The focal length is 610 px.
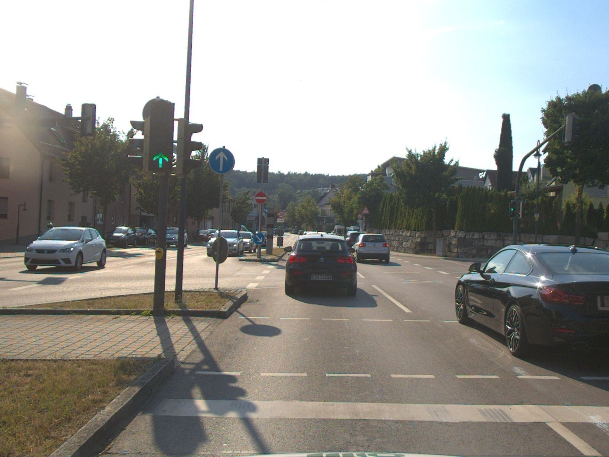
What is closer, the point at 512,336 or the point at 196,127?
the point at 512,336

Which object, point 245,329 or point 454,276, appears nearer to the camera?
point 245,329

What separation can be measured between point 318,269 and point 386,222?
4627cm

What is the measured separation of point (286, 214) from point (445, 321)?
132 feet

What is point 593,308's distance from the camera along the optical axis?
6.64 meters

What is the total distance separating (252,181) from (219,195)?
141 ft

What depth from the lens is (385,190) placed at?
6733 centimetres

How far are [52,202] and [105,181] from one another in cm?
501

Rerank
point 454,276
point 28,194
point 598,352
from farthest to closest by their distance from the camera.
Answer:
1. point 28,194
2. point 454,276
3. point 598,352

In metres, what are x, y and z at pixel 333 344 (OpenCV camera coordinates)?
(0.39, 1.49, 8.29)

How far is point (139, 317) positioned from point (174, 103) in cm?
345

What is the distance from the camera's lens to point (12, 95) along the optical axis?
4717 cm

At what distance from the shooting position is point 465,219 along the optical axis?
4082 cm

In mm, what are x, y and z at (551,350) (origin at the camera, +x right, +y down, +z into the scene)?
(2942, 1387, 7237)

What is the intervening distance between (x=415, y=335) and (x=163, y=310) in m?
4.35

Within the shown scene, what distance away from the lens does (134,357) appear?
6.44m

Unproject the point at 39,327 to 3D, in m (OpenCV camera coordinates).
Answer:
(-3.94, 1.41, 9.29)

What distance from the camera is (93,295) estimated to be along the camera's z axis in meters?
13.8

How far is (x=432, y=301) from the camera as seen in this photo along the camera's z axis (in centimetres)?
1373

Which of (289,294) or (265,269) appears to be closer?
(289,294)

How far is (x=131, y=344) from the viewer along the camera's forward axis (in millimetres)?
7884

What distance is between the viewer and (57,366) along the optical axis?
20.2 ft

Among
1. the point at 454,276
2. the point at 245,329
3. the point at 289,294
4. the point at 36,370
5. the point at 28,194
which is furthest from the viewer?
the point at 28,194
